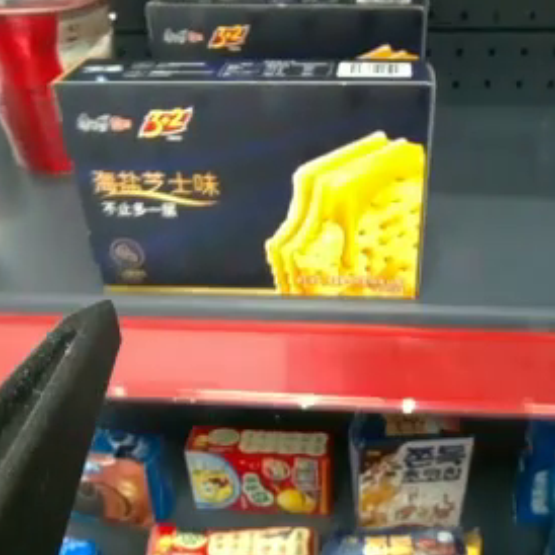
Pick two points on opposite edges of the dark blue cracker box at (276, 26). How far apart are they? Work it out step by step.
Physical span ≈ 17.4 cm
Edges: (148, 26), (426, 26)
Apparent span = 426 − 148 = 278 px
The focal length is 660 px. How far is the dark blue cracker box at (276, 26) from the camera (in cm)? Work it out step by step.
Distance from the camera = focal length × physical span ÷ apparent span = 660 × 17.4 ÷ 278 = 41.3 cm
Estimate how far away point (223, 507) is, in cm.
77.8
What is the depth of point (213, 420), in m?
0.795
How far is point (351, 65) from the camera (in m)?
0.303
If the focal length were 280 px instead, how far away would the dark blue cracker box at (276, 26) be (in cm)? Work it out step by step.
Distance from the camera = focal length × physical span ÷ apparent span = 280 × 17.4 ÷ 278 = 17.5 cm
